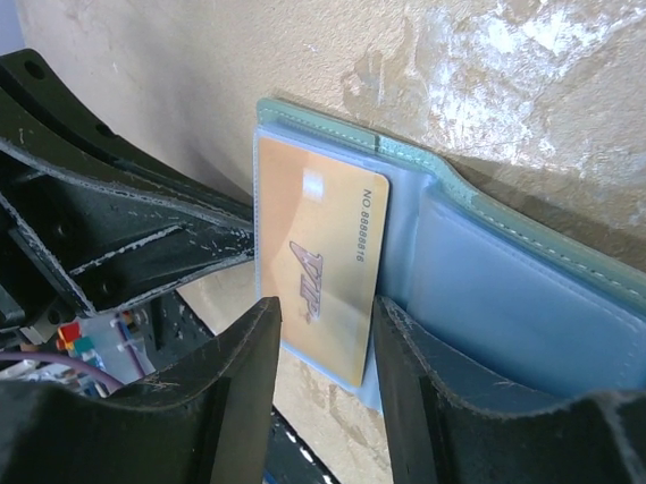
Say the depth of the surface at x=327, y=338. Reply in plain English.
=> The distance between the lens and the surface at x=327, y=338 is 17 cm.
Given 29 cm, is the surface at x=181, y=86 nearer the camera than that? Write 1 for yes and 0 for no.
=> 1
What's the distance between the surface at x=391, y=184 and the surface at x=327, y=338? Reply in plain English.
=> The distance from the surface at x=391, y=184 to the surface at x=327, y=338 is 7 cm.
